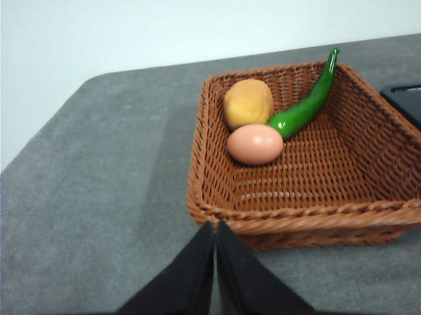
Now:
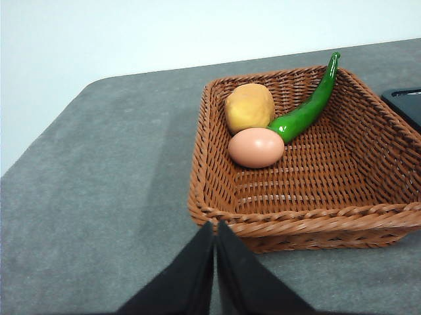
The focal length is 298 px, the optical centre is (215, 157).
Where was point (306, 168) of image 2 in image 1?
[305, 165]
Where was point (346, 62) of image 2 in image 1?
[346, 58]
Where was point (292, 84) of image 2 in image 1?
[291, 80]
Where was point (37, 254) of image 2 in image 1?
[36, 251]
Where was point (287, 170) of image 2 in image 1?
[286, 167]
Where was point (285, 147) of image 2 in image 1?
[284, 144]
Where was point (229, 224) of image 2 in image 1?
[227, 221]
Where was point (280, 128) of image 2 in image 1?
[279, 124]
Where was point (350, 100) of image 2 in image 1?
[349, 96]
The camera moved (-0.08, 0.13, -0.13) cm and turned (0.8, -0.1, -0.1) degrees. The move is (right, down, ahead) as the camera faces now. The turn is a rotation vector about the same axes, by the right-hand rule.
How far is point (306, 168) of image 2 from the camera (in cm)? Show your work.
Same point in image 1: (305, 165)
Lens distortion: small
Without the rotation = (305, 165) rotated by (-0.8, 0.1, 0.1) degrees = (306, 169)
Parallax in y = 169 - 168 = 1 px, too small to triangulate
Estimated depth: about 32.3 cm
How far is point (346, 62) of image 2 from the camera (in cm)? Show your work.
Same point in image 1: (346, 58)
Lens distortion: small
Without the rotation = (346, 58) rotated by (-0.8, 0.1, 0.1) degrees = (346, 63)
Parallax in y = 63 - 62 = 1 px, too small to triangulate
Estimated depth: about 61.2 cm
